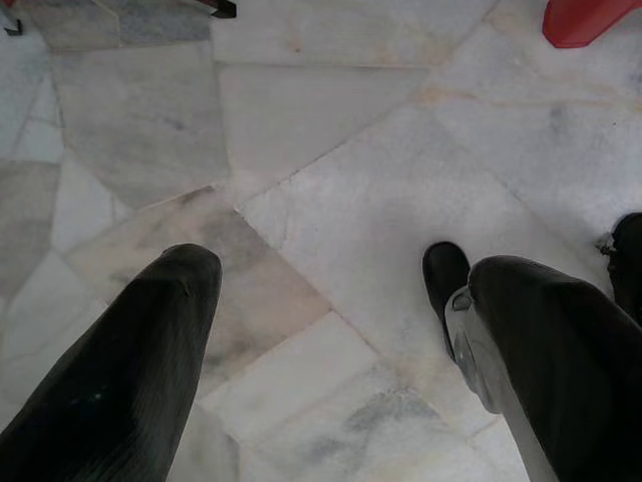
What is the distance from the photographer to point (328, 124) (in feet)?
2.104

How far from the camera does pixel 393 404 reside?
660mm

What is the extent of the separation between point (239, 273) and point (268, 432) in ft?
0.921

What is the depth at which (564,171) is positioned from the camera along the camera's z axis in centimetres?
59.5

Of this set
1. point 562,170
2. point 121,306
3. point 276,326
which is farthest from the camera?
point 276,326

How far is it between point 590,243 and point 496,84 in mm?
273

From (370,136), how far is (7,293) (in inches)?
29.89

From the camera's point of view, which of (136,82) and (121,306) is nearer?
(121,306)

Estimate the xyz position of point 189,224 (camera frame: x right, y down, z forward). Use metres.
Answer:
(-0.233, -0.030, 0.696)

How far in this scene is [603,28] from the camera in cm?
51.9

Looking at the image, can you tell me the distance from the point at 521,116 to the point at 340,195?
292 millimetres

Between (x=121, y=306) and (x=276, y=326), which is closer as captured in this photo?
(x=121, y=306)

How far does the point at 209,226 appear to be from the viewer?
69.0 cm

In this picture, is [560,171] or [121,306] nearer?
[121,306]

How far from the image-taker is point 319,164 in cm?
64.9

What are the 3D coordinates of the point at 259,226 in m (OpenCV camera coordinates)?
(-0.108, -0.025, 0.673)

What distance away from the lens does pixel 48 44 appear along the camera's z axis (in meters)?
0.718

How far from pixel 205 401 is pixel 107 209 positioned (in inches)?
15.11

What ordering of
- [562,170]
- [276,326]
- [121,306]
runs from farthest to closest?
1. [276,326]
2. [562,170]
3. [121,306]

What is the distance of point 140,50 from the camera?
685 mm

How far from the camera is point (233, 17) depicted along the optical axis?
650mm

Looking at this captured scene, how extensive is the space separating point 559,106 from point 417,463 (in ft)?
1.953

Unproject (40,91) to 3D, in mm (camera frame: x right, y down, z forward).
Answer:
(-514, -272, 730)
